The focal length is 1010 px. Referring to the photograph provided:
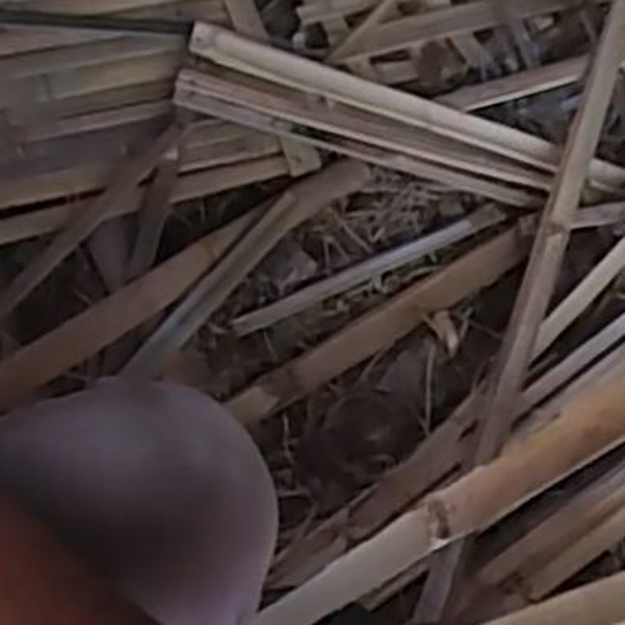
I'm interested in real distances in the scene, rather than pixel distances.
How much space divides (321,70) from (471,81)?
0.179 metres

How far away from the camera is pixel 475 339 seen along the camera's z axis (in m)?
1.002

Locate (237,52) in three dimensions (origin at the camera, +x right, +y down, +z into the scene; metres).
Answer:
(-0.079, -0.267, 1.060)

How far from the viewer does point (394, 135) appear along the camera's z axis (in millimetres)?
1082

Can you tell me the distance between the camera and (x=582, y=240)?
1046 millimetres

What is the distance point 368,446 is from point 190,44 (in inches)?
17.77

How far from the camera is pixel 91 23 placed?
1067 mm

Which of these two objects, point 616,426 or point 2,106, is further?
point 2,106

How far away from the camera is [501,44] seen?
1149mm

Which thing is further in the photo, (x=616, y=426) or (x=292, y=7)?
(x=292, y=7)

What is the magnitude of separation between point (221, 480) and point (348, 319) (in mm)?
643

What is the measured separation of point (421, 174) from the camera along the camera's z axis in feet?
3.572

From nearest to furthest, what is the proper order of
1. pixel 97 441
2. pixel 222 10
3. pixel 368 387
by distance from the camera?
pixel 97 441 < pixel 368 387 < pixel 222 10

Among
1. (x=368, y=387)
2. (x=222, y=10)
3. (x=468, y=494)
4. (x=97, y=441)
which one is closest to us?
(x=97, y=441)

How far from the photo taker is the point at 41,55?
1.047 metres

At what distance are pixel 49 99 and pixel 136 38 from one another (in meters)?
0.113

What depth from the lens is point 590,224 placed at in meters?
1.052

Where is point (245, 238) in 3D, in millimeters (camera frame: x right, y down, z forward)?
(-67, -72, 999)

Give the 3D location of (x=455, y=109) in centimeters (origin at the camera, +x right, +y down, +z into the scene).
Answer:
(14.8, -21.3, 111.0)

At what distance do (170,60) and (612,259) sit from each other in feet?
1.598

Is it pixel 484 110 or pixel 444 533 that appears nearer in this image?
pixel 444 533

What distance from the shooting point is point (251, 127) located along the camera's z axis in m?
1.053

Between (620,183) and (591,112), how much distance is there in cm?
8.1
